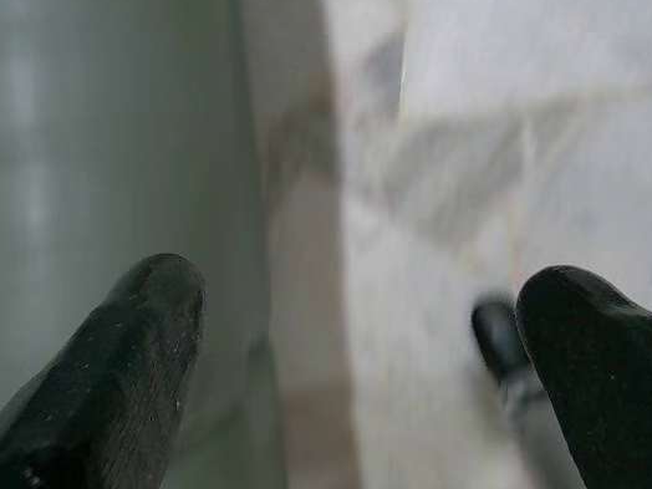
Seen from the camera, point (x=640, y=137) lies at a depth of 0.62 m.
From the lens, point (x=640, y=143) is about 0.62 m away.
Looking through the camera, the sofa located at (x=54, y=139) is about 0.33 m away.
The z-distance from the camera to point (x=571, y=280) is 0.09 m.
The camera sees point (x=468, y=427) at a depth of 0.68 m.
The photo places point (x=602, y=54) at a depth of 0.63 m.
